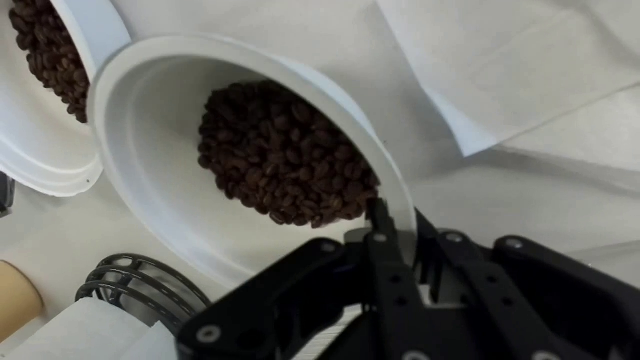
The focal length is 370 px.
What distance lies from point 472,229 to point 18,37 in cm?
30.3

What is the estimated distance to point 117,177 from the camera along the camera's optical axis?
0.623 ft

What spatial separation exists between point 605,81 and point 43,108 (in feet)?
1.066

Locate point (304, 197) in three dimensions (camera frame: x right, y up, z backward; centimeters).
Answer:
(-1.0, -0.9, -20.5)

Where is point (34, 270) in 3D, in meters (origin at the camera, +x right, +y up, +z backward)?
(-0.339, -0.104, -0.432)

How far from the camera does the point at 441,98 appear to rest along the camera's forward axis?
160mm

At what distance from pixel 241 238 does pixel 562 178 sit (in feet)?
0.567

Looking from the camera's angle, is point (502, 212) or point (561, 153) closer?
point (561, 153)

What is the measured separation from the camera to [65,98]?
0.250 m

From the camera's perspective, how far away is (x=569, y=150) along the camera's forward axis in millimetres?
141

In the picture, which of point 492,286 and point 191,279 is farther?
point 191,279

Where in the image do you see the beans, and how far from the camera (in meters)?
(284,155), 0.195 meters

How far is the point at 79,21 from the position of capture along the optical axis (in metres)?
0.160

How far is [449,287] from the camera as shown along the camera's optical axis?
0.103m

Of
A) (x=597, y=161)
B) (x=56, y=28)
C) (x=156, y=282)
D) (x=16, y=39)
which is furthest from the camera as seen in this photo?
(x=156, y=282)

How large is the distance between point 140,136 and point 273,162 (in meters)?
0.069

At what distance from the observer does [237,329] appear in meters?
0.085

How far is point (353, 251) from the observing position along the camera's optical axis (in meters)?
0.127
